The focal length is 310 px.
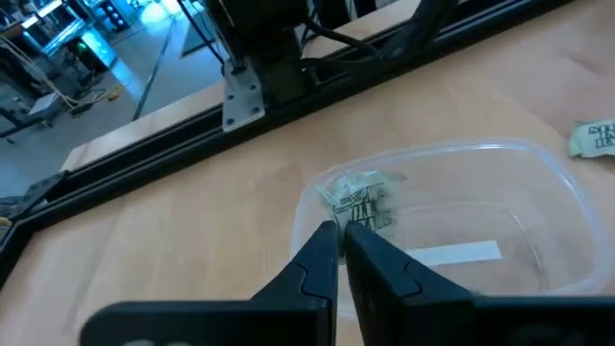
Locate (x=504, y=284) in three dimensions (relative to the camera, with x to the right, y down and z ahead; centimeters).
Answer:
(10.7, 5.9, 16.9)

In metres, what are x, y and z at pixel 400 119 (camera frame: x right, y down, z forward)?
(0.082, -0.052, 0.284)

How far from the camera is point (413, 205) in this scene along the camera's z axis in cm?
22.0

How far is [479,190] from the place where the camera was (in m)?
0.211

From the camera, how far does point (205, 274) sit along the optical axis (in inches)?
9.76

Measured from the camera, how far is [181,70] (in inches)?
130.09

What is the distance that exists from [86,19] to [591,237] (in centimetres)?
590.6

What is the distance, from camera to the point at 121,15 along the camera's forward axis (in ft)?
16.149

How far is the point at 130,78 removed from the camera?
3.731m

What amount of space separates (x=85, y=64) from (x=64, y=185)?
5065 mm

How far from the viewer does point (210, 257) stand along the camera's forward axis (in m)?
0.257

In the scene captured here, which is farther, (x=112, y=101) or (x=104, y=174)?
(x=112, y=101)

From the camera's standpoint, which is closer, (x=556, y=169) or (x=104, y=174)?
(x=556, y=169)

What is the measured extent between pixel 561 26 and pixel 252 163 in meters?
0.323

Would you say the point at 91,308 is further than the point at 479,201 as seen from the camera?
Yes

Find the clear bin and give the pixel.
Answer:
[567, 187]

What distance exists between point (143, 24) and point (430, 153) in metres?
6.108

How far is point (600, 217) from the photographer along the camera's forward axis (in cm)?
17.4
